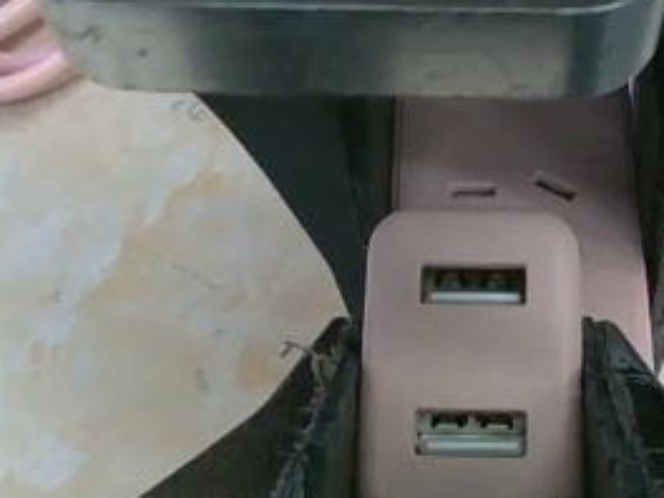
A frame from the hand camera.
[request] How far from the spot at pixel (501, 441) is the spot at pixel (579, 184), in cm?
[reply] Estimated: 7.5 cm.
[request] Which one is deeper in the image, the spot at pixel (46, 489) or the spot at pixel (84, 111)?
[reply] The spot at pixel (84, 111) is farther.
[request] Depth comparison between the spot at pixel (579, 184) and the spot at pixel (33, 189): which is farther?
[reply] The spot at pixel (33, 189) is the more distant one.
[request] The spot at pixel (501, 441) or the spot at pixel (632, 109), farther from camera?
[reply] The spot at pixel (632, 109) is further.
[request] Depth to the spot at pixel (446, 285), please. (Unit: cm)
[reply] About 12.9 cm from the camera.
